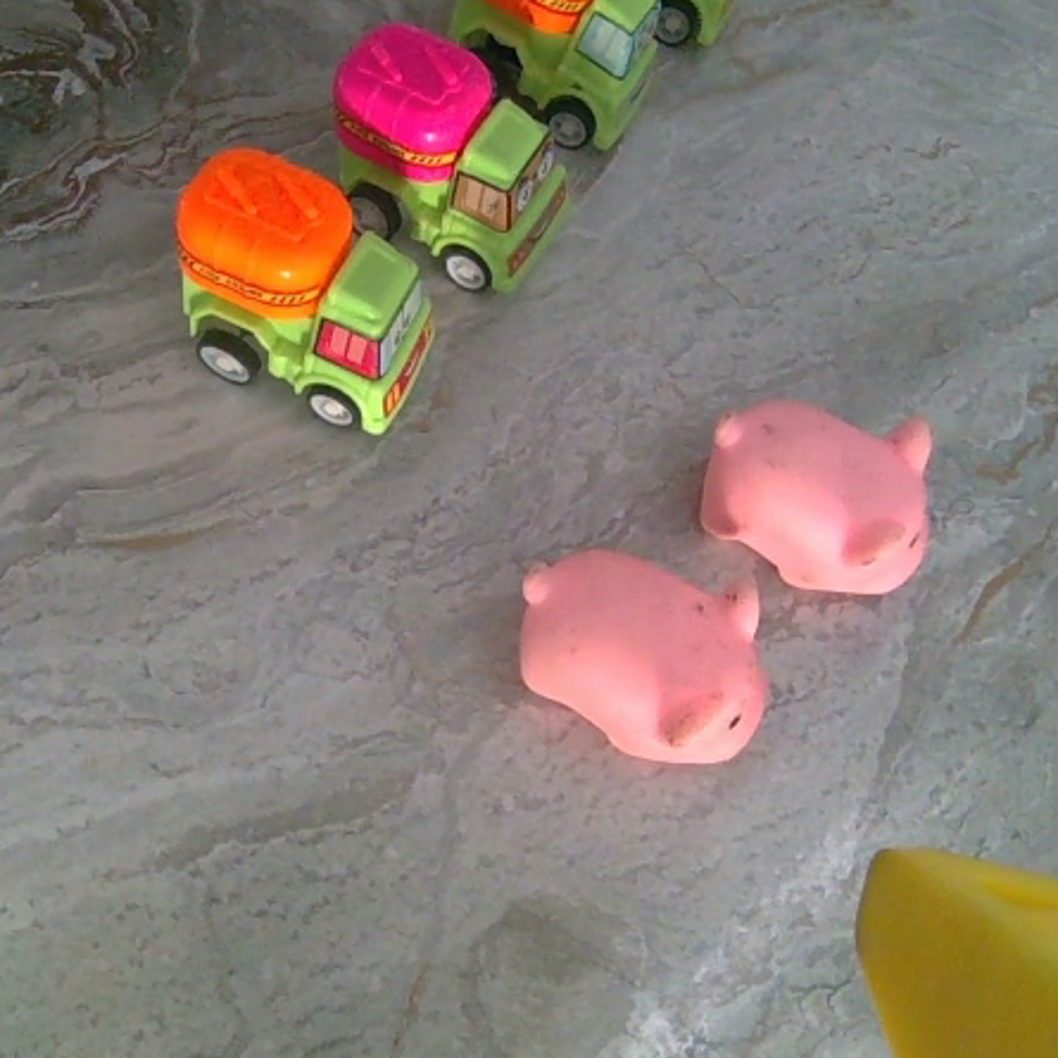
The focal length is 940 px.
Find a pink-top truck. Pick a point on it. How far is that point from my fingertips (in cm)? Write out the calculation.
Where the fingertips would meet: at (414, 909), depth ≈ 9.3 cm
Pink-top truck: at (445, 158), depth ≈ 18.0 cm
Ahead = object depth - fingertip depth = 18.0 - 9.3 = 8.7 cm
Right of the fingertips ≈ 0.7 cm
Down from the fingertips ≈ -11.3 cm
Straight-line distance = √(ahead² + right² + down²) = √(8.7² + 0.7² + (-11.3)²) = 14.3 cm
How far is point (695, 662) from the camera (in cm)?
15.5
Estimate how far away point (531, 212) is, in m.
0.19
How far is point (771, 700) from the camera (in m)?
0.18
